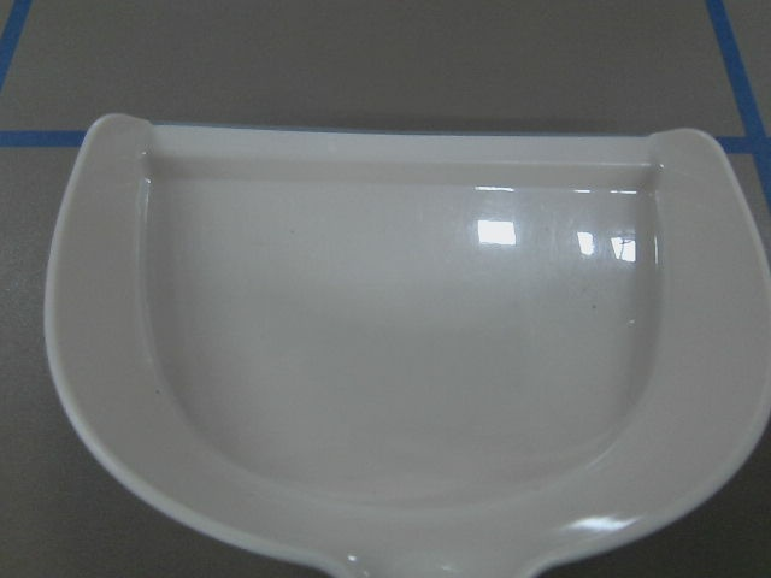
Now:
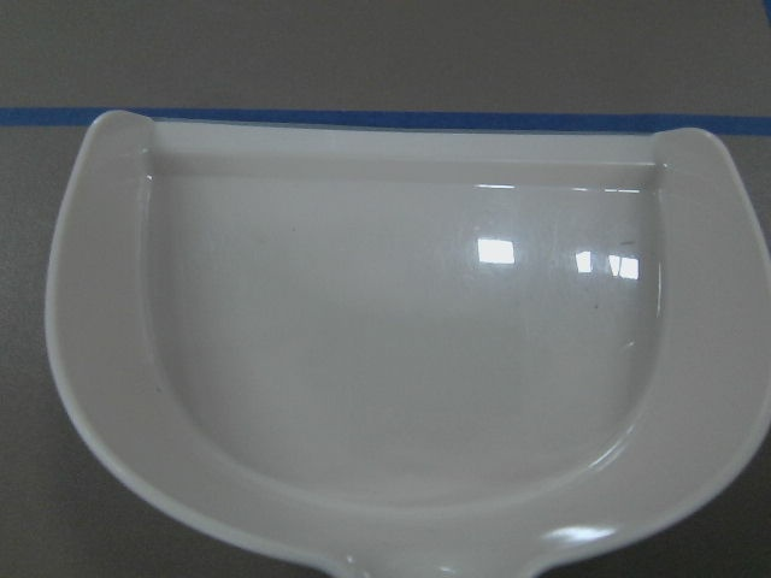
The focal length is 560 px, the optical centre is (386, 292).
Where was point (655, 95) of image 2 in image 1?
[633, 104]
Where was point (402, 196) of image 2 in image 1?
[402, 197]
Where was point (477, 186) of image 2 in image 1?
[475, 188]
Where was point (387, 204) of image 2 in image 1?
[388, 204]
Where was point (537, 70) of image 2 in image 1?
[525, 83]
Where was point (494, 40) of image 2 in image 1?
[485, 56]
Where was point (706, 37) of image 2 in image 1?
[680, 52]
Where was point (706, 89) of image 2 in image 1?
[680, 98]
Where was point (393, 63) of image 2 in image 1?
[393, 77]
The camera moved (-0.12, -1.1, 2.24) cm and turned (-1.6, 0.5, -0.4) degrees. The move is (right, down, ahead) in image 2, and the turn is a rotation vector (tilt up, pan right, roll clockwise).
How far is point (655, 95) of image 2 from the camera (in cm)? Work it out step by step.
Same point in image 1: (633, 104)
Lens distortion: small
Without the rotation = (633, 104) rotated by (1.6, -0.5, 0.4) degrees = (631, 89)
Shift in x = 631 - 655 = -24 px
Pixels from centre = 631 - 386 = 245 px
Depth = (focal length * move right - pixels from centre * move ahead) / shift = (560 * (-0.12) - 245 * 2.24) / (-24) = (-67.2 - 548.8) / (-24) = -616 / (-24) = 25.7 cm
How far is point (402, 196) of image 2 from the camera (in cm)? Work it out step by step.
Same point in image 1: (402, 197)
Lens distortion: small
Without the rotation = (402, 197) rotated by (1.6, -0.5, 0.4) degrees = (398, 181)
Shift in y = 181 - 196 = -15 px
Pixels from centre = 181 - 292 = -111 px
Depth = (focal length * move down - pixels from centre * move ahead) / shift = (560 * (-1.1) - (-111) * 2.24) / (-15) = (-616 - (-248.64)) / (-15) = -367.36 / (-15) = 24.5 cm
